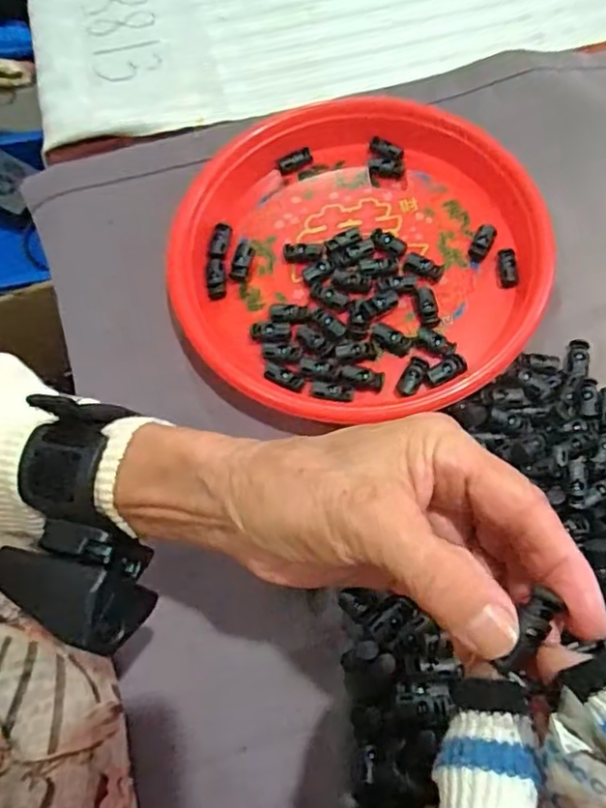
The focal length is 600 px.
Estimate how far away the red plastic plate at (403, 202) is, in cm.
42.2
